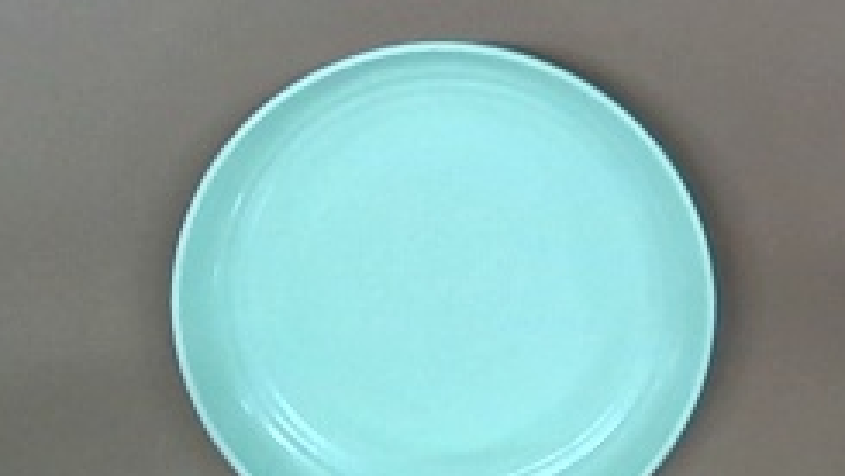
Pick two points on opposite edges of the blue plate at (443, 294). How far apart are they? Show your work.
True span ≈ 19.7 cm
Edge pixels: (174, 303), (712, 303)
Span in pixels = 712 − 174 = 538 px
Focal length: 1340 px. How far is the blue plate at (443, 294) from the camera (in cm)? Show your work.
Distance from the camera = focal length × true span / span in pixels = 1340 × 19.7 / 538 = 49.1 cm
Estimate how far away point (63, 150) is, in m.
0.506
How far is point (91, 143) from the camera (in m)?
0.505
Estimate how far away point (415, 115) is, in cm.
49.6
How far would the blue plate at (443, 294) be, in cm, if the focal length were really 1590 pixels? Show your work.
Distance from the camera = focal length × true span / span in pixels = 1590 × 19.7 / 538 = 58.2 cm
